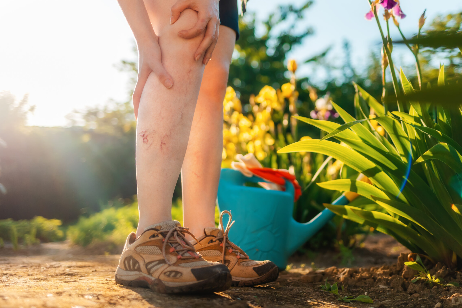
Prompt: Farther one, the blue watering can at (266,218) or the hiking sneaker at (168,263)?
Response: The blue watering can.

Prompt: Is the green leaf at (346,159) at a shallower depth than the red cloth in watering can at (278,178)?
Response: Yes.

Prompt: Which is nearer to us in this shot, the spot at pixel (168,248) or the spot at pixel (350,143)?
Response: The spot at pixel (168,248).

Prompt: Camera-to-spot at pixel (141,151) range?
Response: 88.7 cm.

